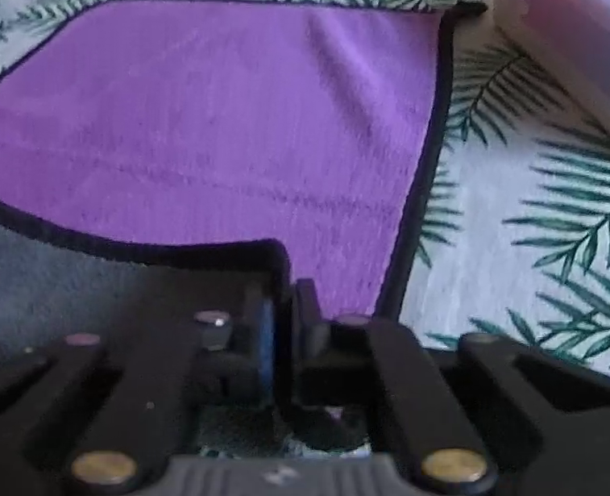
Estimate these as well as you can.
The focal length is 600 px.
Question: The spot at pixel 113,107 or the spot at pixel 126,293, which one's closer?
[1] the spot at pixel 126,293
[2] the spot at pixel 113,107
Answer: 1

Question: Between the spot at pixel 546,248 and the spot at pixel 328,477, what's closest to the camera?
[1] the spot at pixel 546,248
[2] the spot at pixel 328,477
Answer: 2

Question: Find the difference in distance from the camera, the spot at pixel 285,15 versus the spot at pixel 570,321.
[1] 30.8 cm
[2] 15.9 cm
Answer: 2

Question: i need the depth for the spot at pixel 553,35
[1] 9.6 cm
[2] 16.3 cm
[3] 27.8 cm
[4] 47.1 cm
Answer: 3

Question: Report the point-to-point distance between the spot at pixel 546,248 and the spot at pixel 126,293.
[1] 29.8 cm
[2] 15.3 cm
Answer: 2

